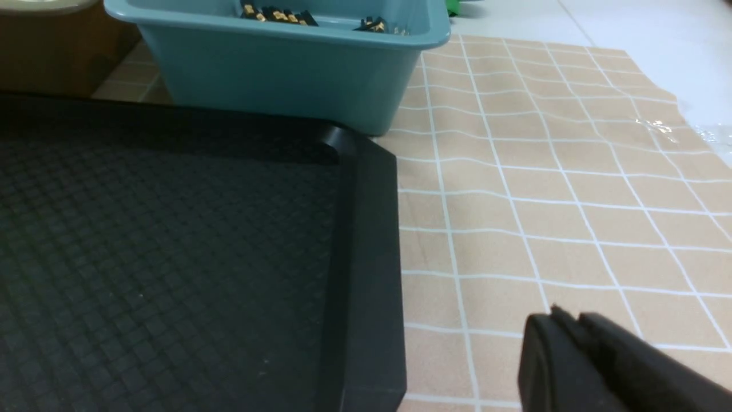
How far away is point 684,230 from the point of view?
0.36 m

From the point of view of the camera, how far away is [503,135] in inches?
17.39

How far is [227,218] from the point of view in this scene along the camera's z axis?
0.33 m

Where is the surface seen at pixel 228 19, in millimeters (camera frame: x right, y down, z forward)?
(-94, -125, 331)

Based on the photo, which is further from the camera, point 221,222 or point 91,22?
point 91,22

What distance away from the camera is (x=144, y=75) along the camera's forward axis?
0.46m

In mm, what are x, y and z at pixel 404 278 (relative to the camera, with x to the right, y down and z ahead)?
(16, 37, 305)

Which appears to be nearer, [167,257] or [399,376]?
[399,376]

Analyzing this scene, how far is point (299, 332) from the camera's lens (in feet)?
0.87

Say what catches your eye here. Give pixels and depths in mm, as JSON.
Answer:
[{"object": "table", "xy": [561, 188], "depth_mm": 390}, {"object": "blue box", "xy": [274, 74], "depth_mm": 369}]

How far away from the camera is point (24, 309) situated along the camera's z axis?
0.26m

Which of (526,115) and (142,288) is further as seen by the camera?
(526,115)

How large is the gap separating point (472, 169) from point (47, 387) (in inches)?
11.77

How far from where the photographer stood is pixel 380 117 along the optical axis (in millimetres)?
406

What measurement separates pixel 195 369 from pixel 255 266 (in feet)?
0.23

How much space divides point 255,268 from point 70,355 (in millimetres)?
98

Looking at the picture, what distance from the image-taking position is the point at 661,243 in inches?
13.82

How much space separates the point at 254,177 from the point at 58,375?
0.17m
